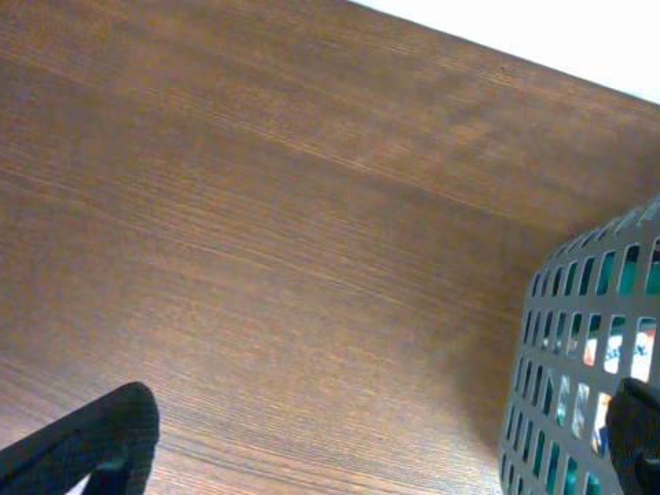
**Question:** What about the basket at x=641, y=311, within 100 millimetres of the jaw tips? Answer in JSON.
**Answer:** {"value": false}

